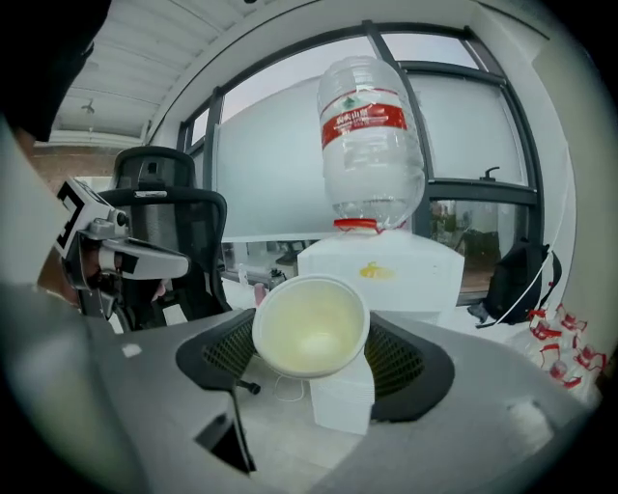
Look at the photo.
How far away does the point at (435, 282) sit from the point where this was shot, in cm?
Around 18.4 centimetres.
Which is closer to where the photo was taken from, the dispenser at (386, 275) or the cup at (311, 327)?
The cup.
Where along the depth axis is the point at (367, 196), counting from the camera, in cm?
Around 25.5 centimetres.
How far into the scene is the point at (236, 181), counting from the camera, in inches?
Around 44.9 inches.
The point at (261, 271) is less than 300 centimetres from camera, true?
Yes.
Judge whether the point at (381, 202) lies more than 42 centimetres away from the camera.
No.
